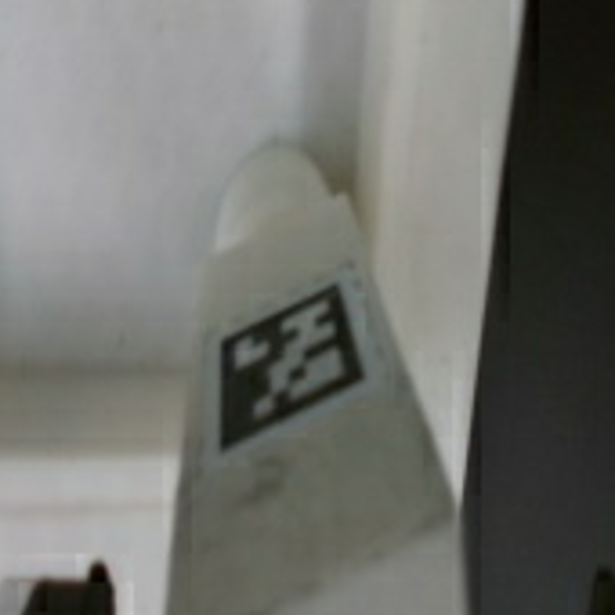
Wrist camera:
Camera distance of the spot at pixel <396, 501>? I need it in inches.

Depth: 2.4in.

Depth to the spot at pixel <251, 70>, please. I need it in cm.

The spot at pixel <251, 70> sits about 14.0cm away.

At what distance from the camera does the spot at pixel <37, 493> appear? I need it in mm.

Somewhere near 129mm.

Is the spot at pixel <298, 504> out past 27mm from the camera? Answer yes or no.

Yes.

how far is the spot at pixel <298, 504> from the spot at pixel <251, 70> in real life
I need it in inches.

3.5in or so.

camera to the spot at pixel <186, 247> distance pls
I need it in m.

It's roughly 0.147m from the lens.

